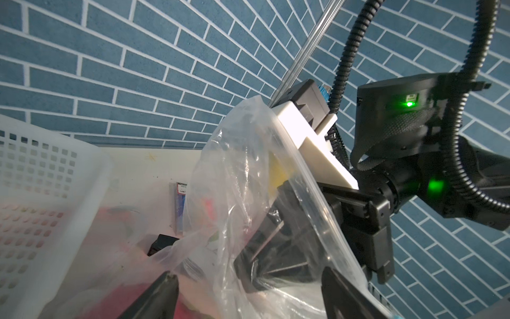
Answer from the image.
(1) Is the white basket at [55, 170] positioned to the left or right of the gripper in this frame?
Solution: left
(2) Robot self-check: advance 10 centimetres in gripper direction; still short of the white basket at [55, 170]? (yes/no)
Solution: yes
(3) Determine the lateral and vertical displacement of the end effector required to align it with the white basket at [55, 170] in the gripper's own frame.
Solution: 29.2 centimetres left and 3.1 centimetres down
